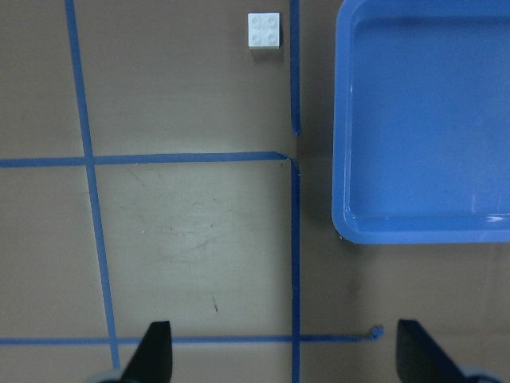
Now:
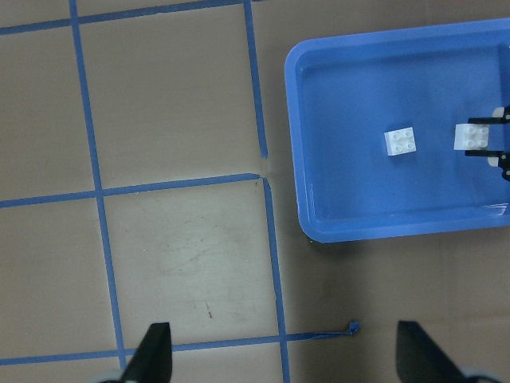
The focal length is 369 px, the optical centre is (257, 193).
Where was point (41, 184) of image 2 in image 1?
[18, 144]
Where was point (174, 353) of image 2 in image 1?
[175, 347]
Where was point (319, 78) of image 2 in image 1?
[376, 37]
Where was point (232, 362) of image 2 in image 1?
[237, 359]
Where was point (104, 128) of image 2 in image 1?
[97, 79]
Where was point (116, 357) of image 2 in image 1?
[107, 345]
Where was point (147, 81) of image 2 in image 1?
[154, 22]
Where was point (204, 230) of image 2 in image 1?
[215, 215]
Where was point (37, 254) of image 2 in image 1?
[15, 226]
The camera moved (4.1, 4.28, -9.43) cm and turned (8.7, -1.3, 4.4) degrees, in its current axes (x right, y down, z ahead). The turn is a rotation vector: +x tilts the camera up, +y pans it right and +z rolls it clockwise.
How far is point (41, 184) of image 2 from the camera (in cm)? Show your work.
Match in image 1: (18, 144)
Lens distortion: small
Corrected for the turn = (18, 144) rotated by (-8.7, 1.3, -4.4) degrees = (30, 218)
Shift in y = 218 - 184 = 34 px
Pixels from centre = 218 - 193 = 25 px
Depth = (focal length × move down - pixels from centre × move ahead) / shift = (369 × 4.28 - 25 × (-9.43)) / 34 = (1579.32 - (-235.75)) / 34 = 1815.07 / 34 = 53.4 cm
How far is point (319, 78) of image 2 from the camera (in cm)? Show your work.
Match in image 1: (376, 37)
Lens distortion: small
Corrected for the turn = (376, 37) rotated by (-8.7, 1.3, -4.4) degrees = (369, 90)
Shift in x = 369 - 319 = 50 px
Pixels from centre = 369 - 257 = 112 px
Depth = (focal length × move right - pixels from centre × move ahead) / shift = (369 × 4.1 - 112 × (-9.43)) / 50 = (1512.9 - (-1056.16)) / 50 = 2569.06 / 50 = 51.4 cm
